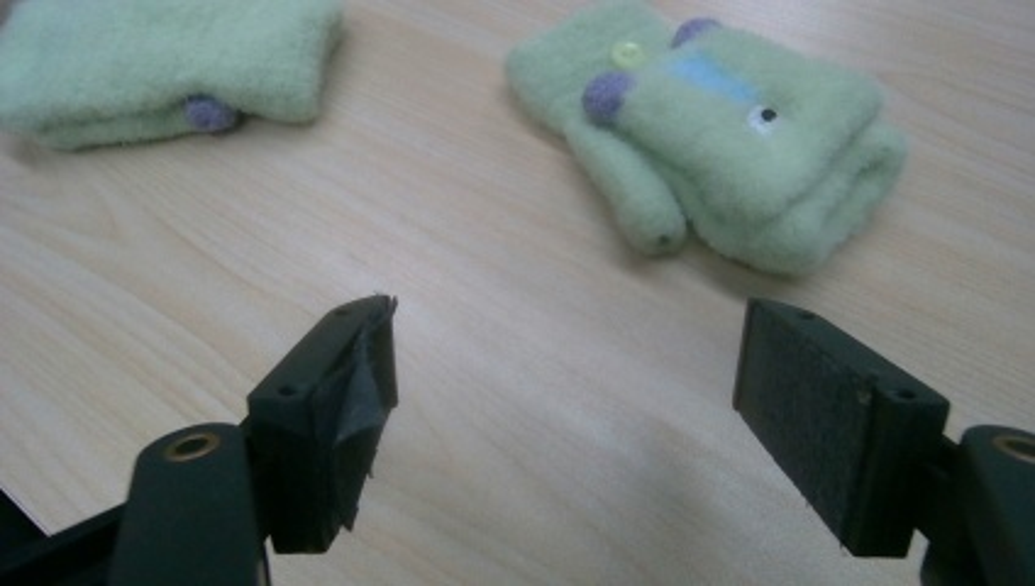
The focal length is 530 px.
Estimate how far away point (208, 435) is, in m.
0.063
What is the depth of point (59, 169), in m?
0.181
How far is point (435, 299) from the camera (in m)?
0.148
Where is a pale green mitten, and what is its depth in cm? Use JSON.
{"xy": [728, 137], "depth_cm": 13.9}
